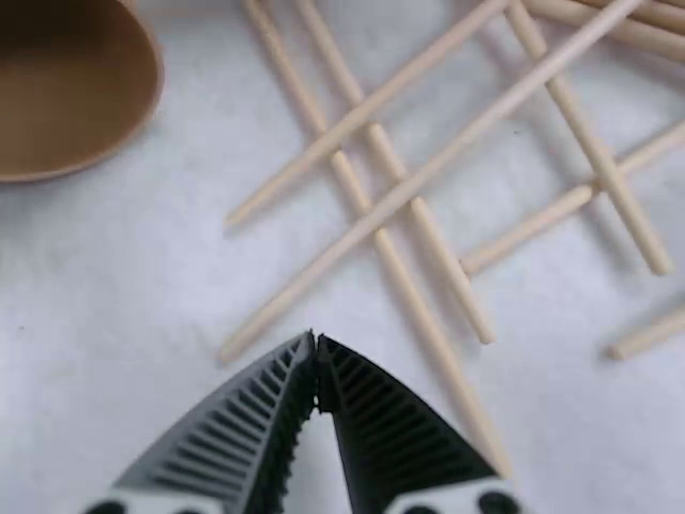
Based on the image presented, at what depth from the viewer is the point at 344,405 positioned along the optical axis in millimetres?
101

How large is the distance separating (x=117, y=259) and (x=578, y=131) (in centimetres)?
14.5

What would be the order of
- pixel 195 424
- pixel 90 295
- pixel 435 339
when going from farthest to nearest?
pixel 90 295
pixel 435 339
pixel 195 424

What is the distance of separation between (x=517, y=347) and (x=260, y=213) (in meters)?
0.085

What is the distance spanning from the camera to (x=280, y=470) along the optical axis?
93mm

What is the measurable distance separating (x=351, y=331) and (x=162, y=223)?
7.0 cm

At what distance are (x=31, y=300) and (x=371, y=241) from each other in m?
0.111

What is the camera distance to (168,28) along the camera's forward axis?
0.554 ft

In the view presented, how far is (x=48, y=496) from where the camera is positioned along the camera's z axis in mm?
143

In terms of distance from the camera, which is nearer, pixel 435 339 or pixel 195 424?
pixel 195 424

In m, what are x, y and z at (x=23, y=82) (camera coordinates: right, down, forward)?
(-0.108, -0.059, 0.163)

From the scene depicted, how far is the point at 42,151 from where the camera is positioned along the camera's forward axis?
0.513ft

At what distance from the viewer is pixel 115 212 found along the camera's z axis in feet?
0.519

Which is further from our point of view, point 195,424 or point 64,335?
point 64,335

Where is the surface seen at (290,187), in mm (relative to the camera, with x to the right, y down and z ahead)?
(-17, -22, 150)

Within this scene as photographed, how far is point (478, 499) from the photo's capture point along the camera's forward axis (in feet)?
0.246

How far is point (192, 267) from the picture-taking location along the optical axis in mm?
151

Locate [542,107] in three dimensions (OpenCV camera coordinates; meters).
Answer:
(0.059, -0.044, 0.143)

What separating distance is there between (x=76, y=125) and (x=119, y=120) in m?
0.015

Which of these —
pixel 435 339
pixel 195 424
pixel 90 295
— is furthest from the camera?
pixel 90 295

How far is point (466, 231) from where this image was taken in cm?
14.0

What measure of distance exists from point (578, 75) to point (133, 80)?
0.137 meters
